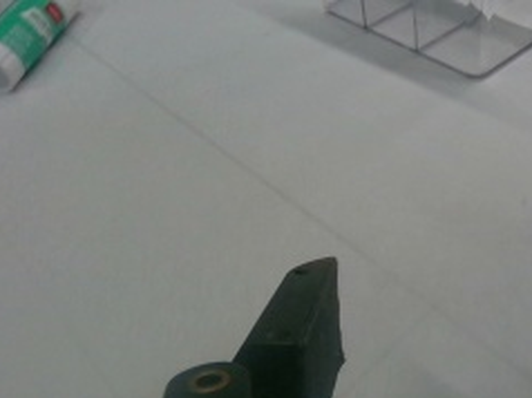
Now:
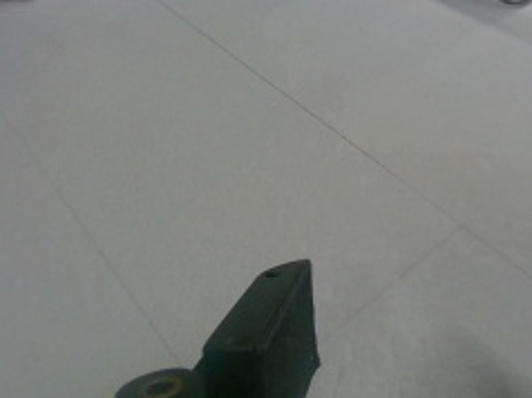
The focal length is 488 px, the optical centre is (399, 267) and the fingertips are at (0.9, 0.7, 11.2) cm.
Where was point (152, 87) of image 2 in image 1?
[132, 176]
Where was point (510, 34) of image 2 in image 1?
[472, 107]
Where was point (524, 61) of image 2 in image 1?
[486, 134]
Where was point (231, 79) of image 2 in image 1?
[208, 165]
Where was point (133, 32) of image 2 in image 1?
[113, 120]
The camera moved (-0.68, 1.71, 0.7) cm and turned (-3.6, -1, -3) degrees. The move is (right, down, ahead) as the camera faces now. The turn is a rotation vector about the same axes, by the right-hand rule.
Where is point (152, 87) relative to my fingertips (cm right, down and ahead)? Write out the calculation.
Match in image 1: (132, 176)
Lens distortion: small
Without the rotation = (132, 176) rotated by (3.6, 1, 3) degrees = (145, 131)
Disparity in y = 131 - 87 = 44 px
Pixels from centre = 131 - 267 = -136 px
Depth = (focal length * move down - pixels from centre * move ahead) / disparity = (488 * 1.71 - (-136) * 0.7) / 44 = (834.48 - (-95.2)) / 44 = 929.68 / 44 = 21.1 cm
Right of the camera ≈ -10.8 cm
Down from the camera ≈ -7.9 cm
Offset = (right, down, depth) - fingertips = (-10.8, -7.9, 21.1) - (0.9, 0.7, 11.2) = (-11.7, -8.6, 9.9) cm
Between the fingers? no
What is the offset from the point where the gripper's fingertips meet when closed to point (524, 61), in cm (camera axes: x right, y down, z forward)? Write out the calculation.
Match in image 1: (486, 134)
Lens distortion: small
Without the rotation = (486, 134) rotated by (3.6, 1, 3) degrees = (504, 105)
Disparity in y = 105 - 61 = 44 px
Pixels from centre = 105 - 267 = -162 px
Depth = (focal length * move down - pixels from centre * move ahead) / disparity = (488 * 1.71 - (-162) * 0.7) / 44 = (834.48 - (-113.4)) / 44 = 947.88 / 44 = 21.5 cm
Right of the camera = (x - centre x) * depth / focal length = (524 - 399) * 21.5 / 488 = 5.5 cm
Down from the camera = (y - centre y) * depth / focal length = (61 - 267) * 21.5 / 488 = -9.1 cm
Offset = (right, down, depth) - fingertips = (5.5, -9.1, 21.5) - (0.9, 0.7, 11.2) = (4.6, -9.8, 10.3) cm
Between the fingers? no
